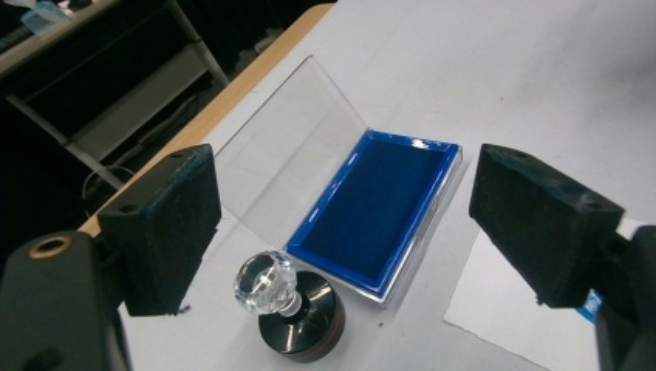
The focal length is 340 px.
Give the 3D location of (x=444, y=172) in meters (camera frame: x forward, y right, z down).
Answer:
(0.249, 0.086, -0.010)

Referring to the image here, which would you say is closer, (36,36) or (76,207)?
(36,36)

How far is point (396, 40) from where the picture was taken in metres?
0.418

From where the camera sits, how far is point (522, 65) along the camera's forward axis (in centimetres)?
31.5

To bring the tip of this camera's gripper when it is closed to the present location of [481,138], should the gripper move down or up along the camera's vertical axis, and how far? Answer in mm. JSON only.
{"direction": "up", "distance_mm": 35}

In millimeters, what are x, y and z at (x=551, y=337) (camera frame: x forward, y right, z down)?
(175, 117, 80)

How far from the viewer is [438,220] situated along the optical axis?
241mm

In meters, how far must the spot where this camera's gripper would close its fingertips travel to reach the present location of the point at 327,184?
0.193

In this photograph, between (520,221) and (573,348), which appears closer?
(520,221)

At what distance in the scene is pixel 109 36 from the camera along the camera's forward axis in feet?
4.533

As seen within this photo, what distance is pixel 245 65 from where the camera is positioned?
84.61 inches

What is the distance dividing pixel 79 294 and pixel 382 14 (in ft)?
1.678

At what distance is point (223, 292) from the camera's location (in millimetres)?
263

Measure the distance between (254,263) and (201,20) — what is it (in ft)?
6.758

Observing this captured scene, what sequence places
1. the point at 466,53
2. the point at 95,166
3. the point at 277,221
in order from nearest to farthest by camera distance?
the point at 277,221, the point at 466,53, the point at 95,166

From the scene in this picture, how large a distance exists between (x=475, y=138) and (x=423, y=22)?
224mm

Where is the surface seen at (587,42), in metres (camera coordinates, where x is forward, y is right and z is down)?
(0.305, 0.237, -0.132)

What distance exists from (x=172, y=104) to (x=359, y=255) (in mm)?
1913

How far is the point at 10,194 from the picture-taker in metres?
1.278

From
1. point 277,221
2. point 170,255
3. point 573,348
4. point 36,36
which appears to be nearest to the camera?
point 170,255

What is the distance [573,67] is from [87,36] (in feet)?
5.380

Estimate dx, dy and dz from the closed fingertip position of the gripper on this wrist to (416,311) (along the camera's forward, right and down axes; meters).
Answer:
(0.099, 0.050, 0.082)

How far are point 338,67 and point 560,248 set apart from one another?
393 millimetres

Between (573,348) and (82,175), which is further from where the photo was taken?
(82,175)

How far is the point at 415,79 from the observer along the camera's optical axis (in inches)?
14.03

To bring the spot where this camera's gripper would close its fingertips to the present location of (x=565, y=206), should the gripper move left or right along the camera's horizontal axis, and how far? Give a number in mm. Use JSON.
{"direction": "right", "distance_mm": 44}

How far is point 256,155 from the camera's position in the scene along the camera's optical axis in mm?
246
